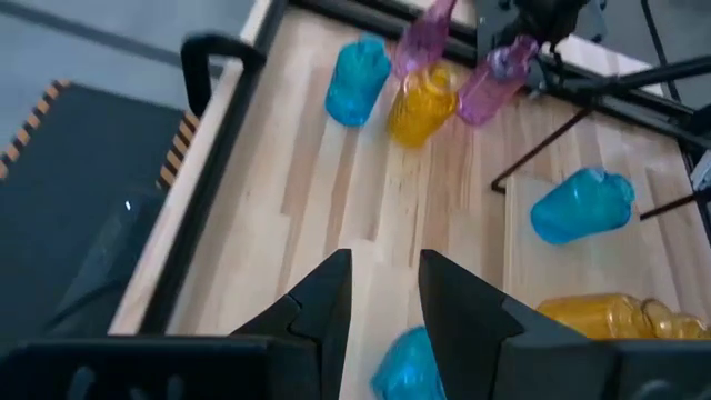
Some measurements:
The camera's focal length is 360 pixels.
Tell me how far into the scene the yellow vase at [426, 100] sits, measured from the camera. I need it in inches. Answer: About 16.2in.
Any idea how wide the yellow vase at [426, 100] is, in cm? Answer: 6.6cm, roughly.
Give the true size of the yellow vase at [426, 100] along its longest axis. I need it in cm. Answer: I make the yellow vase at [426, 100] about 10.7cm.
